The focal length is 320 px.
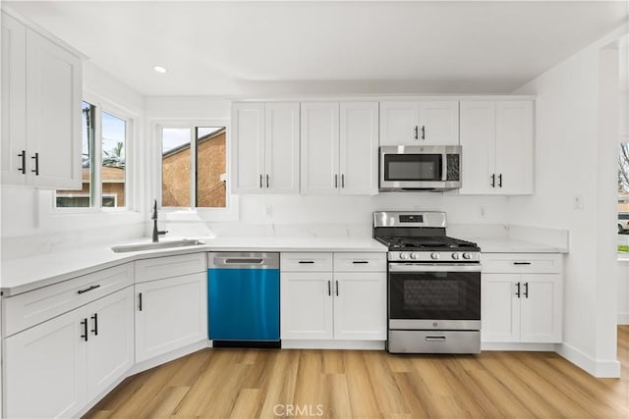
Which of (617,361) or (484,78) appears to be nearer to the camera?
(617,361)

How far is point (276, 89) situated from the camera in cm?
336

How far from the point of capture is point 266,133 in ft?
10.4

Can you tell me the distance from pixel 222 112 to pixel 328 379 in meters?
2.85

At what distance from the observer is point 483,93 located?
3479 mm

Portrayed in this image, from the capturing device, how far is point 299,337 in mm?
2836

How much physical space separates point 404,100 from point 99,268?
286cm

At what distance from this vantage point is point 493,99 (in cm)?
313

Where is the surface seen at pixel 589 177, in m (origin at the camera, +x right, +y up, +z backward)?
(2.13, 0.25, -2.51)

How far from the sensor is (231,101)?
125 inches

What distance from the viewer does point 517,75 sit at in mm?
3037

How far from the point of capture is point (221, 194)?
144 inches

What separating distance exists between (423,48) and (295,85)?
51.9 inches

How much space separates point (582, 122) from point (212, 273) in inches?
130

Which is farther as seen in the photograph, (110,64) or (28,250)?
(110,64)

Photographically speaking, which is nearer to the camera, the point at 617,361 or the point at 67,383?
the point at 67,383

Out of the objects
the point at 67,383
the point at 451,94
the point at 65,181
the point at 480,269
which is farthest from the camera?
the point at 451,94

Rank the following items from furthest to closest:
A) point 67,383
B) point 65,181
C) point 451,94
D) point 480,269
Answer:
point 451,94
point 480,269
point 65,181
point 67,383

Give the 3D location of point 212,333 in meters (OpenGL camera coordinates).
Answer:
(-0.90, -1.09, -2.85)

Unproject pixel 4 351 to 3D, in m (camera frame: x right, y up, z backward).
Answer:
(-1.37, -0.63, -1.43)

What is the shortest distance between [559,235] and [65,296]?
3.62 meters

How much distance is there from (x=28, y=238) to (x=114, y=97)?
1.54 m

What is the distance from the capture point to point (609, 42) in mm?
2334
